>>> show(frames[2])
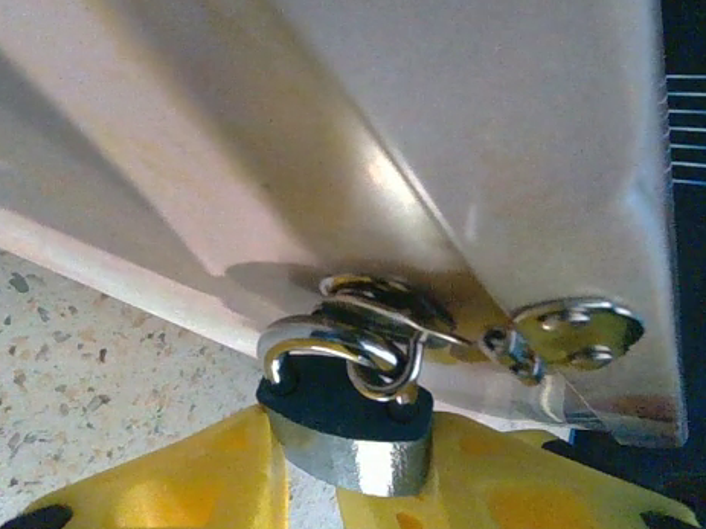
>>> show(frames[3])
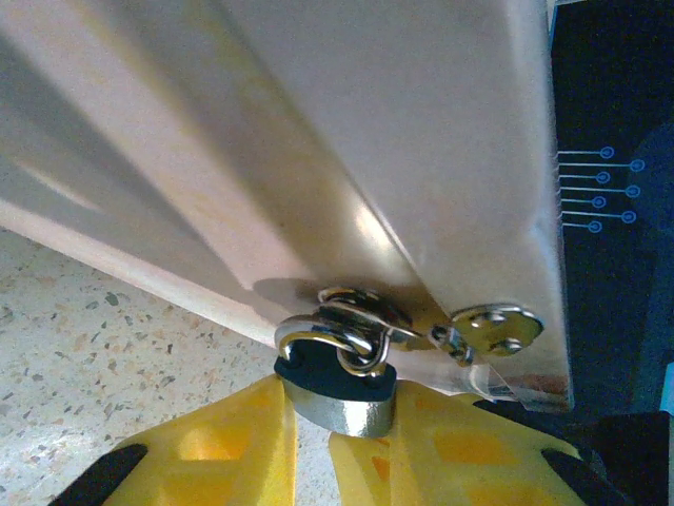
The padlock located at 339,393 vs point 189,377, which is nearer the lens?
The padlock located at 339,393
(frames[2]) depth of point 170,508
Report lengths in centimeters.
7.4 cm
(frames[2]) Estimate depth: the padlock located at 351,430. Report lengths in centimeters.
8.1 cm
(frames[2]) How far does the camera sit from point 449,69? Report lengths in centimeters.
4.3 cm
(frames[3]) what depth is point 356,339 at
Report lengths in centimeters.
7.1 cm
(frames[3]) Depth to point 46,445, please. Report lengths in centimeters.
11.7 cm
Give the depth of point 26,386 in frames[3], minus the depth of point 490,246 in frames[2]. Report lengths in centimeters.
5.0 cm
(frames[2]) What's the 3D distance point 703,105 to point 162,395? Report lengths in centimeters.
64.9 cm
